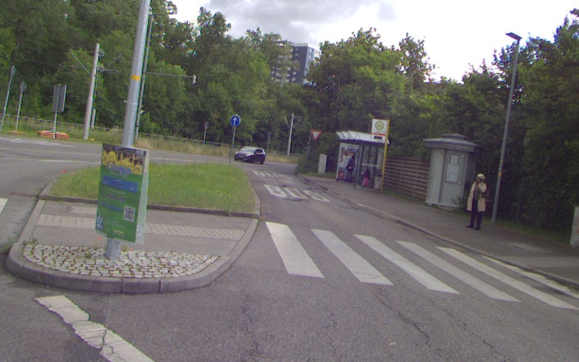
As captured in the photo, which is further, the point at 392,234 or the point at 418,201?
the point at 418,201

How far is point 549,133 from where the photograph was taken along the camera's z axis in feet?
49.6

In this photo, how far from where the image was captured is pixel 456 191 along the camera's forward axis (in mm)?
19037

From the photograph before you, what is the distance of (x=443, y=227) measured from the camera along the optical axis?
15.0m

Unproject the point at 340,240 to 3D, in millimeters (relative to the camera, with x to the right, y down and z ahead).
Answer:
(1047, 1159, 10563)

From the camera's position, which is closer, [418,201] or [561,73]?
[561,73]

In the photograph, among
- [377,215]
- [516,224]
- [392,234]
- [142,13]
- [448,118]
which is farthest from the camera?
[448,118]

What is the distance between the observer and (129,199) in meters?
5.75

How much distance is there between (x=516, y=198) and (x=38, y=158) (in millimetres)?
17667

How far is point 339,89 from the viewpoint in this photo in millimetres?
42310

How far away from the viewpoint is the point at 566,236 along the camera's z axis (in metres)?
16.7

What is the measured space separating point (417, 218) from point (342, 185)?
11751mm

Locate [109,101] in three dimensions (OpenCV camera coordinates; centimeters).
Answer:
(-2203, -951, 6506)

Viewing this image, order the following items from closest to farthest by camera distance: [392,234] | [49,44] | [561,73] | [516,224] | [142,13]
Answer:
1. [142,13]
2. [392,234]
3. [561,73]
4. [516,224]
5. [49,44]

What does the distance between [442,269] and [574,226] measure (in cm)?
965

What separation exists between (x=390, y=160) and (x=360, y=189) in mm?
2309

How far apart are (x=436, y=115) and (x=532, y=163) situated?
6.10 metres

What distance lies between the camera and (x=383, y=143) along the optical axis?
2568 cm

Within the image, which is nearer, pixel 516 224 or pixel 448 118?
pixel 516 224

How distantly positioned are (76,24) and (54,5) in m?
7.45

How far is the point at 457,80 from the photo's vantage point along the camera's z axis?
23770 millimetres

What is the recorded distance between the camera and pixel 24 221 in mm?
7790

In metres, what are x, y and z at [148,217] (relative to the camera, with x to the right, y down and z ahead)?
(-1.53, 0.38, 5.79)
